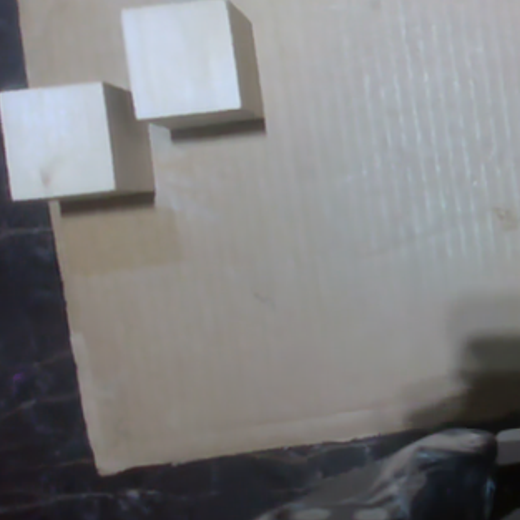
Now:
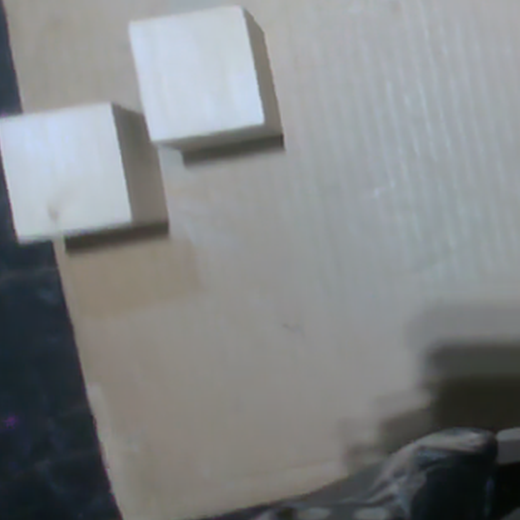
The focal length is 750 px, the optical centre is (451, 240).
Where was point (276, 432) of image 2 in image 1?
[243, 394]
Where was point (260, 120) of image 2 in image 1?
[237, 105]
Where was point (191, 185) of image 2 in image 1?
[178, 159]
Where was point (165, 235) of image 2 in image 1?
[151, 204]
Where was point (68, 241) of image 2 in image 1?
[63, 205]
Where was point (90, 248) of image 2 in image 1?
[82, 212]
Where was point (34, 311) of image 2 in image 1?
[30, 267]
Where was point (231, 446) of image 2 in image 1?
[201, 403]
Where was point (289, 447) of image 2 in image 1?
[254, 409]
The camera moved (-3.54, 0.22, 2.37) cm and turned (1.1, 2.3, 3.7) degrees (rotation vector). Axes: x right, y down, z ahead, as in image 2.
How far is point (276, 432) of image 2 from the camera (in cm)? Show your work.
Match in image 1: (243, 394)
Lens distortion: small
With the camera's turn undone = (243, 394) rotated by (-1.1, -2.3, -3.7) degrees = (220, 425)
Shift in x = 220 − 276 = -56 px
Pixels from centre = 220 − 451 = -231 px
Depth = (focal length × move right − pixels from centre × move ahead) / shift = (750 × (-3.54) − (-231) × 2.37) / (-56) = (-2655 − (-547.47)) / (-56) = -2107.53 / (-56) = 37.6 cm
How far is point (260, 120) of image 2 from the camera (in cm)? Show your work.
Match in image 1: (237, 105)
Lens distortion: small
With the camera's turn undone = (237, 105) rotated by (-1.1, -2.3, -3.7) degrees = (197, 133)
Shift in x = 197 − 260 = -63 px
Pixels from centre = 197 − 451 = -254 px
Depth = (focal length × move right − pixels from centre × move ahead) / shift = (750 × (-3.54) − (-254) × 2.37) / (-63) = (-2655 − (-601.98)) / (-63) = -2053.02 / (-63) = 32.6 cm
